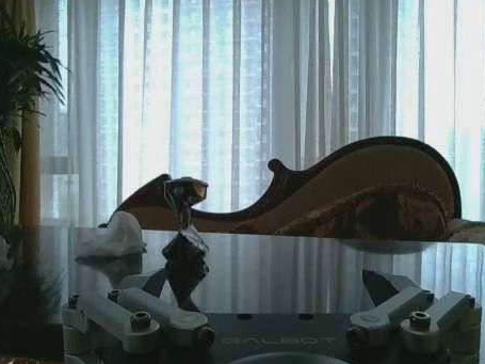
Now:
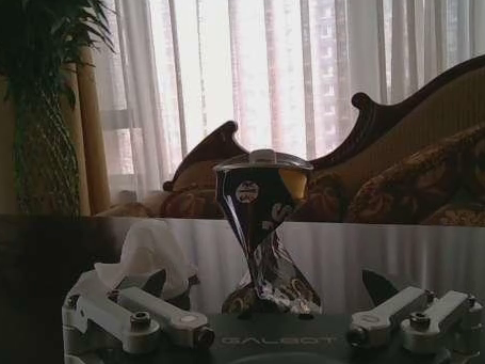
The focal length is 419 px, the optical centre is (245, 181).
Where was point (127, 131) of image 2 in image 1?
[64, 177]
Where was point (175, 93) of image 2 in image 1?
[116, 146]
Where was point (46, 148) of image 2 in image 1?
out of view
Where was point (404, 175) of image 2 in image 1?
[304, 226]
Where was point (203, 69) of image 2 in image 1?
[143, 127]
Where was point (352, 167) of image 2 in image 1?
[265, 219]
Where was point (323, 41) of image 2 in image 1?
[250, 114]
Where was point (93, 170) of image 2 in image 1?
[26, 211]
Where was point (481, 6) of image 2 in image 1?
[373, 100]
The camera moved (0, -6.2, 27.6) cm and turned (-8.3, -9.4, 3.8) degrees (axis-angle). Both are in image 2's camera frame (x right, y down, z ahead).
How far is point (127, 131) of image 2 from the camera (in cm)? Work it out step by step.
In image 1: (64, 177)
Lens distortion: small
Without the rotation = (64, 177) rotated by (8.3, 9.4, -3.8) degrees = (138, 127)
Shift in x = 138 - 127 = 11 px
Pixels from centre = 138 - 245 = -107 px
Depth = (focal length * move right - pixels from centre * move ahead) / shift = (419 * 0 - (-107) * 27.6) / 11 = (0 - (-2953.2)) / 11 = 2953.2 / 11 = 268.5 cm
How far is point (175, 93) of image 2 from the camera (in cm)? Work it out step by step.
In image 1: (116, 146)
Lens distortion: small
Without the rotation = (116, 146) rotated by (8.3, 9.4, -3.8) degrees = (182, 92)
Shift in x = 182 - 175 = 7 px, too small to triangulate
Depth ~ 246.6 cm
